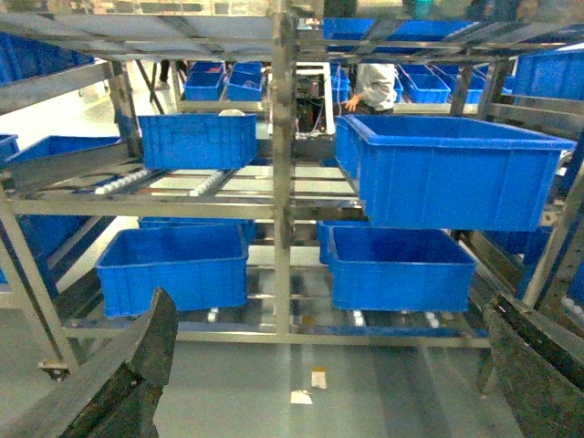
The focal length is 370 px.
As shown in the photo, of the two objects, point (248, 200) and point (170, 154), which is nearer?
point (248, 200)

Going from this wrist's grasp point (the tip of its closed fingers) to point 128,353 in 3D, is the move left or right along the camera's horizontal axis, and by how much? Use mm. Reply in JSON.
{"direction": "left", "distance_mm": 44}

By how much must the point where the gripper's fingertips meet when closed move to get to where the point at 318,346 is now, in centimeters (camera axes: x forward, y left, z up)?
(123.7, -5.0, -40.9)

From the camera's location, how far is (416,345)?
3.554 feet

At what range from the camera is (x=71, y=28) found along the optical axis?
2.578ft

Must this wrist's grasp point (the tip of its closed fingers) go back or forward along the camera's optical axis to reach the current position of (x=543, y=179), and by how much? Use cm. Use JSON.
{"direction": "forward", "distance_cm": 54.5}

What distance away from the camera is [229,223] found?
1314 millimetres

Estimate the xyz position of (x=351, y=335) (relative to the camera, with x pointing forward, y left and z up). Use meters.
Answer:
(1.032, -0.139, -0.303)

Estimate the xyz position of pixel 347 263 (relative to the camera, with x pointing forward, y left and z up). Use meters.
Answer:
(1.068, -0.131, -0.104)

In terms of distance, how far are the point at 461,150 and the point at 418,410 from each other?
0.865 metres

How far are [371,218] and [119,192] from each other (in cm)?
65.6

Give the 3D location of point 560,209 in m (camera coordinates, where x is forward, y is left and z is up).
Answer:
(0.838, -0.590, 0.041)

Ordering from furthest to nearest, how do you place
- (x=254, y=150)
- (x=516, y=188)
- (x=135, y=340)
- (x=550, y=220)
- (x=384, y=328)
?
(x=254, y=150) > (x=384, y=328) > (x=550, y=220) > (x=516, y=188) > (x=135, y=340)

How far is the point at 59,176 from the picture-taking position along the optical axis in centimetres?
105.2

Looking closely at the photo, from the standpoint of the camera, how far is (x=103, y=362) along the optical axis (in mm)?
73

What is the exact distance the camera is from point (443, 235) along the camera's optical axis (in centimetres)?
128.9

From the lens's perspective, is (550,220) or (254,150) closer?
(550,220)

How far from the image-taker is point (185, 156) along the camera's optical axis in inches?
43.02

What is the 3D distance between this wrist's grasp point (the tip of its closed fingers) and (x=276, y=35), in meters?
0.707

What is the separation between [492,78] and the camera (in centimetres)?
129.3

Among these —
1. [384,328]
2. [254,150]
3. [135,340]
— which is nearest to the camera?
[135,340]

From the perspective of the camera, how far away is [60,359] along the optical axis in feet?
3.644

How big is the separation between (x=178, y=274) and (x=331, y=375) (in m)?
0.605

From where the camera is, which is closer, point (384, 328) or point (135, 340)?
point (135, 340)

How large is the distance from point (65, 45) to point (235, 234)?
0.729 m

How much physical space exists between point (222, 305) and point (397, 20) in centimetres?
86.3

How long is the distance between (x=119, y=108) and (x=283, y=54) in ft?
3.059
